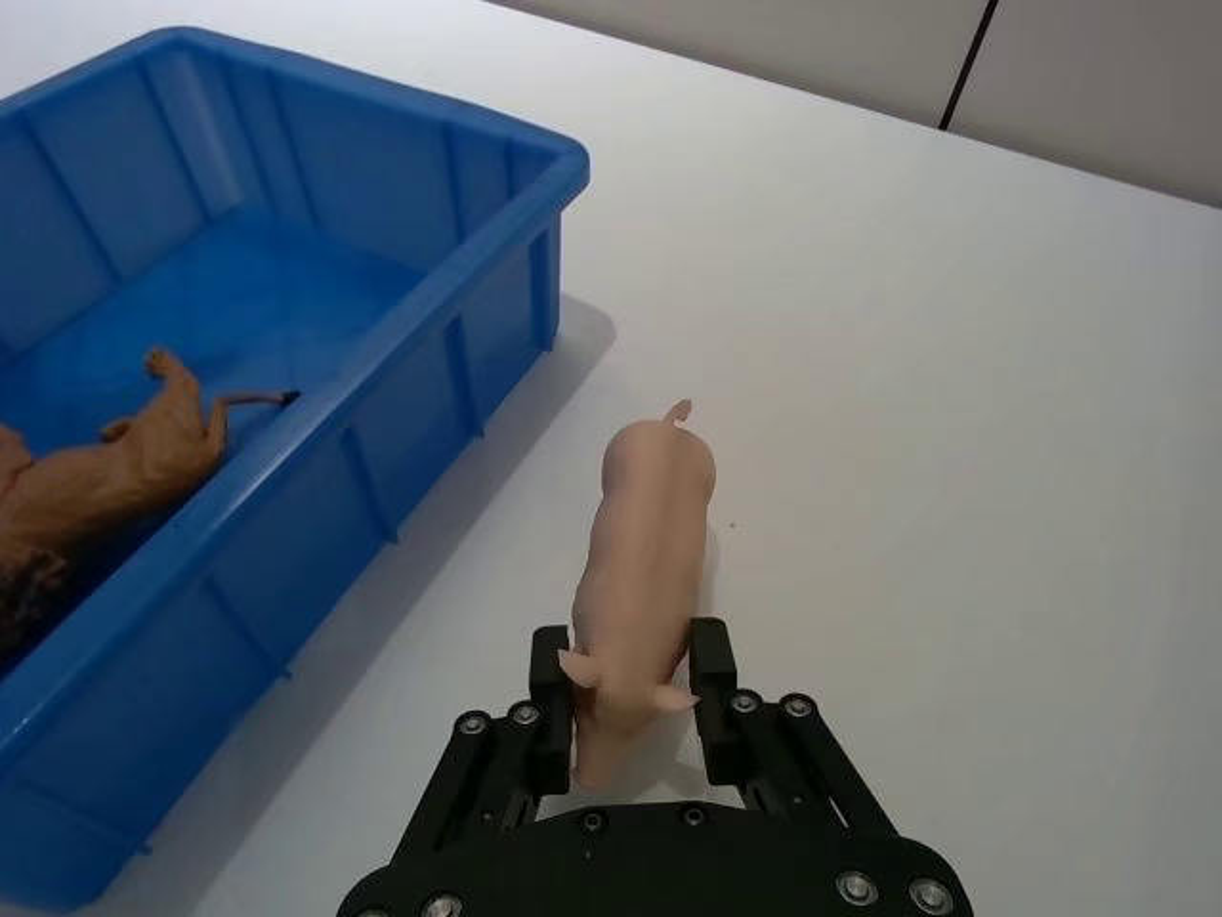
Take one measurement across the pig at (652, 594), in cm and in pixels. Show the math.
Real span: about 2.8 cm
Opposite edges: (577, 588), (697, 599)
Span in pixels = sqrt((697 - 577)^2 + (599 - 588)^2) = 121 px
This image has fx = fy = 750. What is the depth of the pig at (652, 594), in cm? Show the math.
Depth = focal length * real span / span in pixels = 750 * 2.8 / 121 = 17.4 cm
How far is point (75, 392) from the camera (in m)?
0.251
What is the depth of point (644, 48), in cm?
44.5
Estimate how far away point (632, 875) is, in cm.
10.1
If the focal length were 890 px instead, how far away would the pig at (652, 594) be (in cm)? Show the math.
Depth = focal length * real span / span in pixels = 890 * 2.8 / 121 = 20.6 cm
